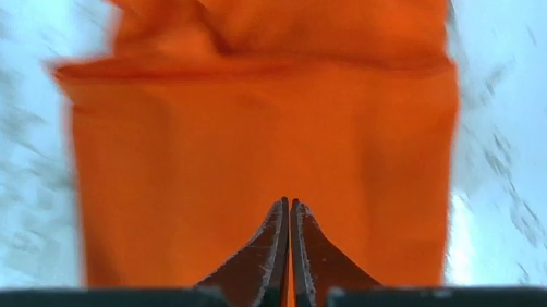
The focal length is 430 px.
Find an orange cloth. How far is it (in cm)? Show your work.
Pixel: (279, 66)
Edges: (63, 88), (456, 88)
Size in pixels = 456 - 63 = 393 px
Actual size ≈ 20.5 cm
Distance from the camera = focal length · actual size / size in pixels = 430 · 20.5 / 393 = 22.4 cm
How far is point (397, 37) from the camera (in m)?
0.20
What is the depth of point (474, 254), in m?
0.21
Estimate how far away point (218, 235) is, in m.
0.22
